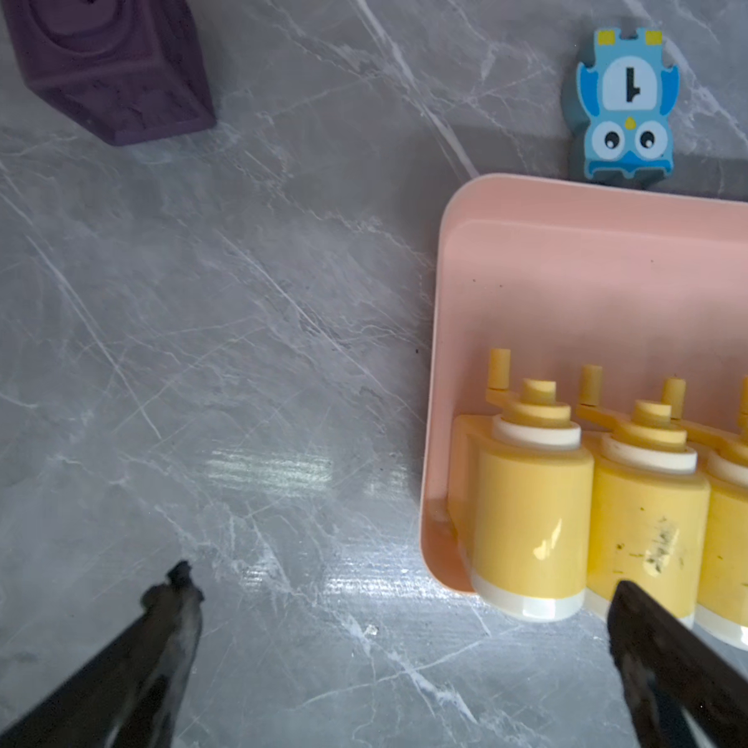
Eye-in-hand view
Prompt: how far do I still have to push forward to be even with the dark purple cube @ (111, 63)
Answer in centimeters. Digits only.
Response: 13.7

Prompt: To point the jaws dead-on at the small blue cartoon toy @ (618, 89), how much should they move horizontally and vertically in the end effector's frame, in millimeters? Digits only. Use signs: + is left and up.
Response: [-106, 110]

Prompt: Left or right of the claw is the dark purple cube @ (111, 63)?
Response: left

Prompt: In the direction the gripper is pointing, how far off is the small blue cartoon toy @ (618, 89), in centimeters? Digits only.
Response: 18.6

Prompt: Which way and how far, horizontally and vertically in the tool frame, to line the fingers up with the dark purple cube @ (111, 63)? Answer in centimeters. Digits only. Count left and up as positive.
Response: [11.8, 11.4]

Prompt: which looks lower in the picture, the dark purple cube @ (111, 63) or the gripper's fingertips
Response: the gripper's fingertips

